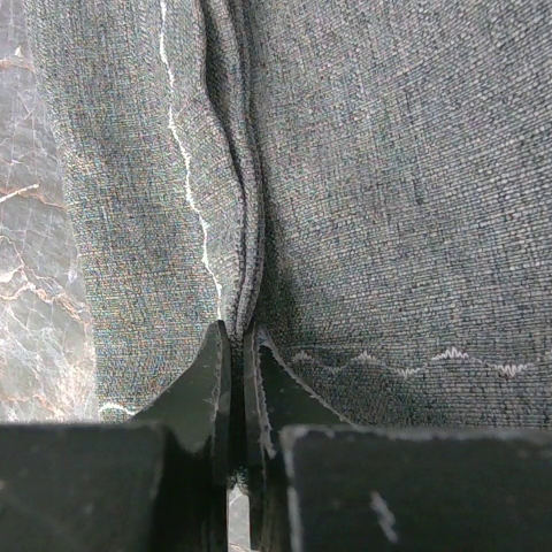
left/right shift for the cloth at [422, 146]: 4.7 cm right
end effector to the cloth at [422, 146] axial: 2.5 cm
